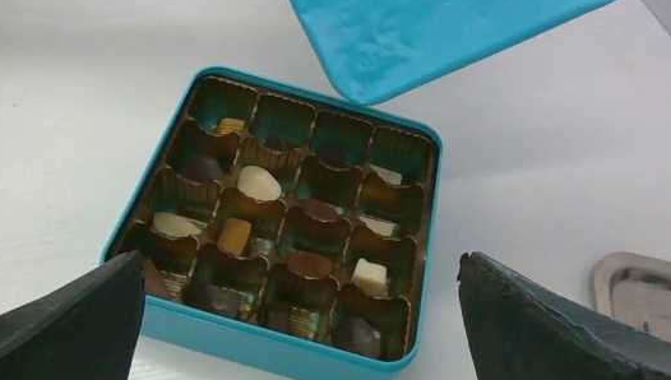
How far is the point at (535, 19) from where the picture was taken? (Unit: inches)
10.0in
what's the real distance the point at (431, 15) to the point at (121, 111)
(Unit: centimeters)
26.5cm
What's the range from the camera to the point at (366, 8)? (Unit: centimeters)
27.0cm
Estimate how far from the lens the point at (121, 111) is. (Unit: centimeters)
42.2cm
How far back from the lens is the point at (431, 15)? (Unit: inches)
10.4in
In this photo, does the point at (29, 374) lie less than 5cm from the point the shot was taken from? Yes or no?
no
